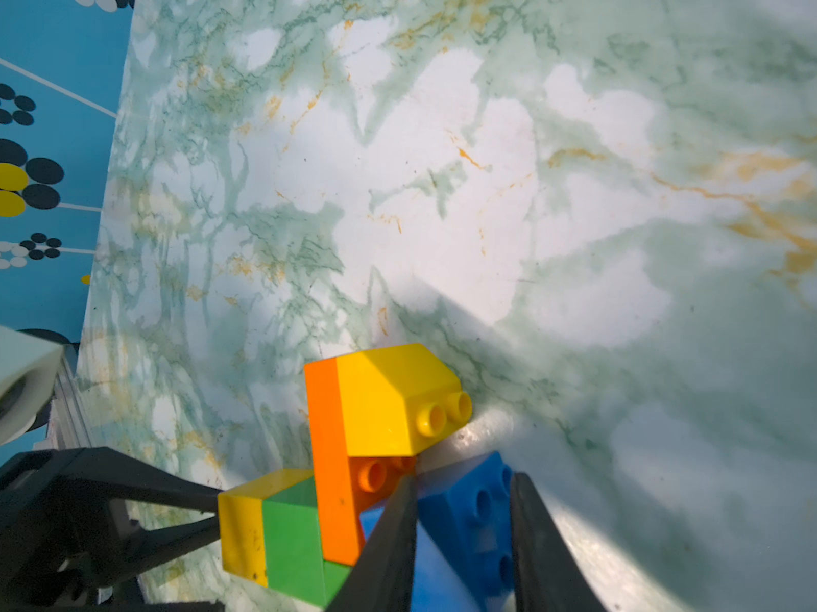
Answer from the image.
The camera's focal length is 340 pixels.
(1) Exercise: find the lateral displacement from the fingertips to the blue brick seen at (x=469, y=509). Use a full sentence.
Solution: Taken left-right from the claw, the blue brick seen at (x=469, y=509) is located 0.4 centimetres to the right.
(2) Camera distance of the blue brick seen at (x=469, y=509)? Use a full sentence.
Solution: The z-distance from the camera to the blue brick seen at (x=469, y=509) is 9.0 centimetres.
